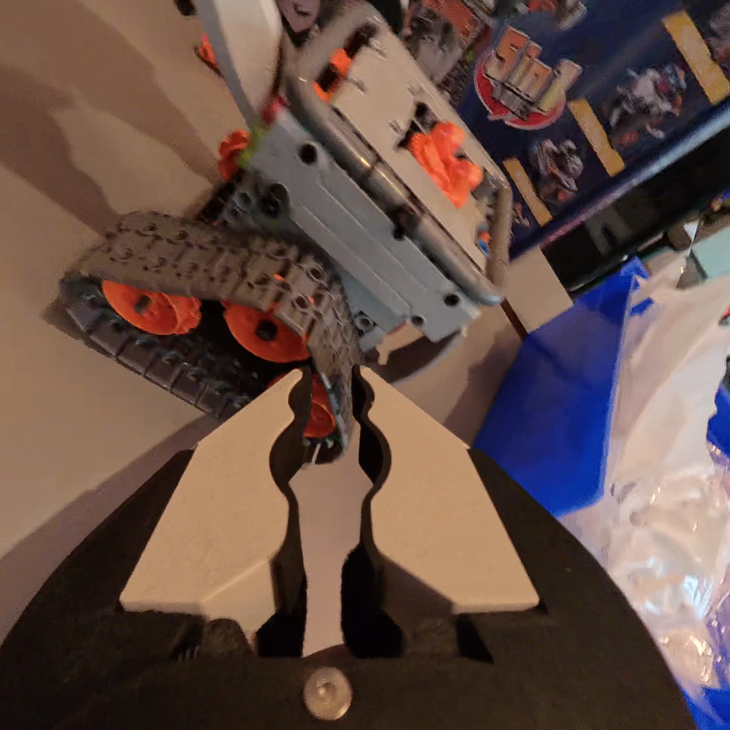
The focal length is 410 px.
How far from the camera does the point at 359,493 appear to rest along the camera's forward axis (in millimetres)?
216

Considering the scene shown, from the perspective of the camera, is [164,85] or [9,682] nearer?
[9,682]

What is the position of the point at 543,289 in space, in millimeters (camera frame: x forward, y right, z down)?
(502, 201, -82)

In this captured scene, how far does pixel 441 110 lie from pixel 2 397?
192mm

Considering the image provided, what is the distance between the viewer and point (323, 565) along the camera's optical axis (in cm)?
18.3

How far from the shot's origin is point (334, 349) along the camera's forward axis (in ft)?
0.481

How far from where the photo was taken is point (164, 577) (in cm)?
6.0

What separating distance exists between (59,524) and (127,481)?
26mm

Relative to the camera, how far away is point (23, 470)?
0.129 m

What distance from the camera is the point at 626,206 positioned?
4.007 ft

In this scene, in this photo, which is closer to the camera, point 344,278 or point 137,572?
point 137,572

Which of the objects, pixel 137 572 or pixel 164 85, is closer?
pixel 137 572

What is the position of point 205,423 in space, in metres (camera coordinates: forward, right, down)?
(0.178, -0.072, 0.027)

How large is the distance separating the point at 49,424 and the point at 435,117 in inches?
7.16

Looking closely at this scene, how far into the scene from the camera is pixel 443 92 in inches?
12.09

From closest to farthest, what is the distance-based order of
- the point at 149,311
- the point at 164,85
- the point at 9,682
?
1. the point at 9,682
2. the point at 149,311
3. the point at 164,85

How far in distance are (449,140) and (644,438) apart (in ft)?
0.574

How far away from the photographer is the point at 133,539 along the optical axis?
66mm

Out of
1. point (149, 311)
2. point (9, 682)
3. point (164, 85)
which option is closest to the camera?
point (9, 682)

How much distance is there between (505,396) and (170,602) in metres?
0.296

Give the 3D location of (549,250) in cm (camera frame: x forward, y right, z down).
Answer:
(138.0, 56.5, -34.3)

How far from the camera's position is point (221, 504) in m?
0.075

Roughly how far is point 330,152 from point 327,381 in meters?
0.069
